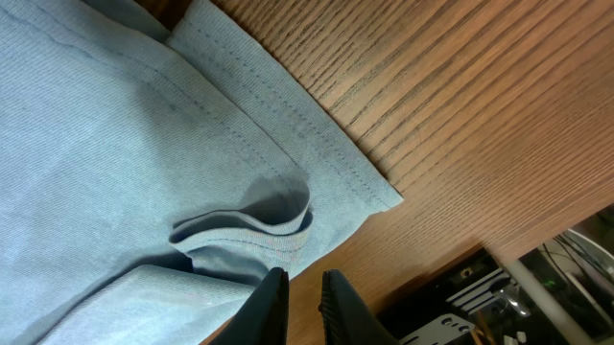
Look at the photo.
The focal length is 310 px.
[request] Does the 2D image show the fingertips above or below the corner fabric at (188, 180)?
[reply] below
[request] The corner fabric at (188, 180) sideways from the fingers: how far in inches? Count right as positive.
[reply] -2.0
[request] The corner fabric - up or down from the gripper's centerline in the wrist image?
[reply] up
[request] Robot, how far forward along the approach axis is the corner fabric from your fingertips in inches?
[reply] 1.9
